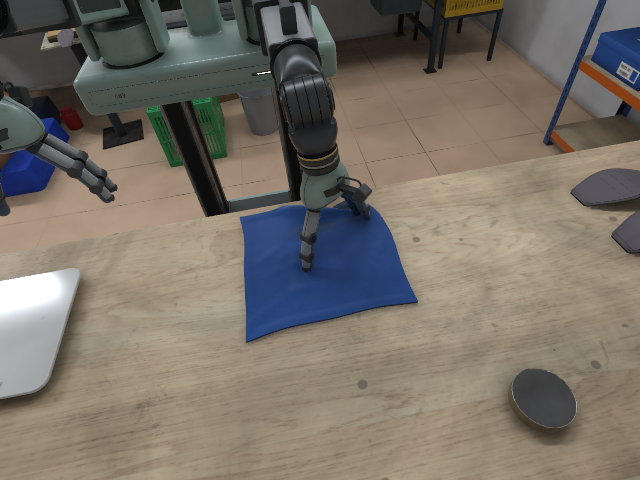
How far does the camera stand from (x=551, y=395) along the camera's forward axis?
1.560 feet

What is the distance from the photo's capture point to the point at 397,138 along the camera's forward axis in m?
2.34

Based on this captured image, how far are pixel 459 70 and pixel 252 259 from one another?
108.08 inches

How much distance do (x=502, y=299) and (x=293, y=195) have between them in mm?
1065

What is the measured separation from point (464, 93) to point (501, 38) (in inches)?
36.18

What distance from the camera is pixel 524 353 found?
1.744 ft

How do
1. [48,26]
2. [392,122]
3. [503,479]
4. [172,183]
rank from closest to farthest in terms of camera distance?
[503,479] < [48,26] < [172,183] < [392,122]

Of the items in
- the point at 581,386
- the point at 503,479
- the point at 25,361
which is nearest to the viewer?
the point at 503,479

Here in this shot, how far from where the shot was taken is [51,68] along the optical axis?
3143 millimetres

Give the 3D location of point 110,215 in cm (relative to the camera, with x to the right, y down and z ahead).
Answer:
(-111.7, -13.1, 209.0)

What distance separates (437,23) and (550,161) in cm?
225.4

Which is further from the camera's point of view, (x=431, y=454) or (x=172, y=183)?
(x=172, y=183)

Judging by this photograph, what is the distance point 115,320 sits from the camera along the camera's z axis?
0.62 m

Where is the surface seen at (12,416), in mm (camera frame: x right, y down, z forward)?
(-417, 240, 532)

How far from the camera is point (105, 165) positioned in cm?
240.6

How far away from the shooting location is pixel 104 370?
0.57 meters

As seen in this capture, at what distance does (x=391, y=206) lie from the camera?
0.74m

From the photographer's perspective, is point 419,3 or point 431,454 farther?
point 419,3

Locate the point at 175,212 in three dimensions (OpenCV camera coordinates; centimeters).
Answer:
(-76.0, -14.5, 206.3)

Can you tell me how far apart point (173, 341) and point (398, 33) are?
11.338 feet

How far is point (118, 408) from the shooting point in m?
0.53

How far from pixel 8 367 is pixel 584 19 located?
9.883 ft

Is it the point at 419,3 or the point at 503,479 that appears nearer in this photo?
the point at 503,479
